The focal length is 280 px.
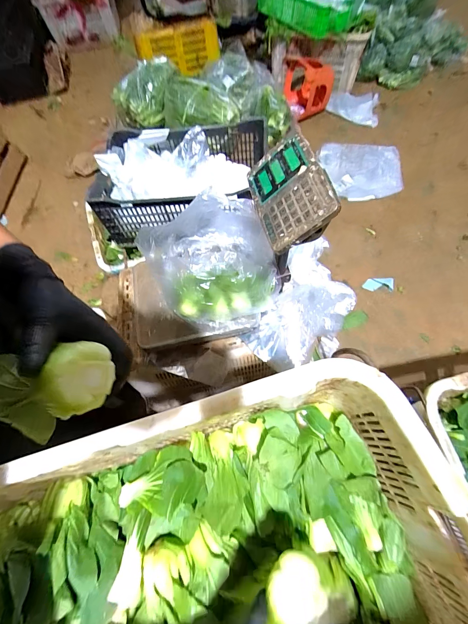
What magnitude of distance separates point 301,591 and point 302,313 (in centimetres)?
63.8

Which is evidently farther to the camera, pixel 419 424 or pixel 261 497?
pixel 261 497

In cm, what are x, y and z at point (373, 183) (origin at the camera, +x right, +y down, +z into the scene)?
(96.8, -89.7, 198.0)

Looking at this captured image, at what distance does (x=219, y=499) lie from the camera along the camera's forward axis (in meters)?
0.43

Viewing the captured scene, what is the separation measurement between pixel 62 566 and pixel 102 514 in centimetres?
7.8

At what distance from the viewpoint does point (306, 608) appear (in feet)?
0.94

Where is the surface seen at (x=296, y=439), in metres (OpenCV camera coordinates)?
(0.100, 0.203, 0.454)

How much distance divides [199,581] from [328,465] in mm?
230

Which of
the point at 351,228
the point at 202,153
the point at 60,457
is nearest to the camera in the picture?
the point at 60,457

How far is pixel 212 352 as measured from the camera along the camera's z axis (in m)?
0.83

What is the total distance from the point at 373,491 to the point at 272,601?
243 millimetres

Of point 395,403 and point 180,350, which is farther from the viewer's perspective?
point 180,350

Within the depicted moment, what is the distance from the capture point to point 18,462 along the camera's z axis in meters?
0.33

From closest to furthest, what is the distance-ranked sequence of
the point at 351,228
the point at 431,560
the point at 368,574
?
the point at 431,560
the point at 368,574
the point at 351,228

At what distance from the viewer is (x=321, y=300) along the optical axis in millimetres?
773

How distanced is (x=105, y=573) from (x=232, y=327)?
20.57 inches

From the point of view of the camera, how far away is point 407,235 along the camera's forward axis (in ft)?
5.55

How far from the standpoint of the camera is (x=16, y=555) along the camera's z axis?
0.38m

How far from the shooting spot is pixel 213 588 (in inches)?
14.67

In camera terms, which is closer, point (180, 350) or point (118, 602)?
point (118, 602)

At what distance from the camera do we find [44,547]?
1.203 ft

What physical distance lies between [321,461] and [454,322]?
138.5 centimetres

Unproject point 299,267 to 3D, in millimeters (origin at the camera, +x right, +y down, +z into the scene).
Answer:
(210, -142, 914)
